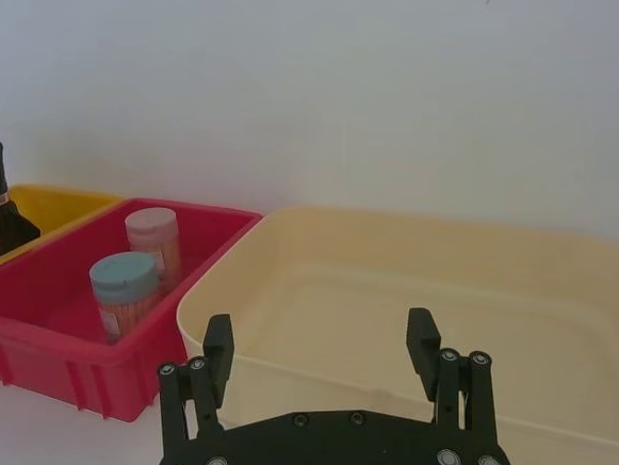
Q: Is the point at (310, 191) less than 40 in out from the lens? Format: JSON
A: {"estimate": true}
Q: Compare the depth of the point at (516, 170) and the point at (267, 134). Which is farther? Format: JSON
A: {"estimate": "point at (267, 134)"}
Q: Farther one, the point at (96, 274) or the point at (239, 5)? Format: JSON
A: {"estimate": "point at (239, 5)"}
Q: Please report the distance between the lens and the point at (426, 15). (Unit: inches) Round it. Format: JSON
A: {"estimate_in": 14}
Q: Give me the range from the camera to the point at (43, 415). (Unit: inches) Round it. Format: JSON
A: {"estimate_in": 12}
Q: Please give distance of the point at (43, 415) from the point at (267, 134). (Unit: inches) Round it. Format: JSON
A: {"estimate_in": 13}
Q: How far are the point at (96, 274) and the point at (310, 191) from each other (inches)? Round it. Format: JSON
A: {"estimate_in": 9}
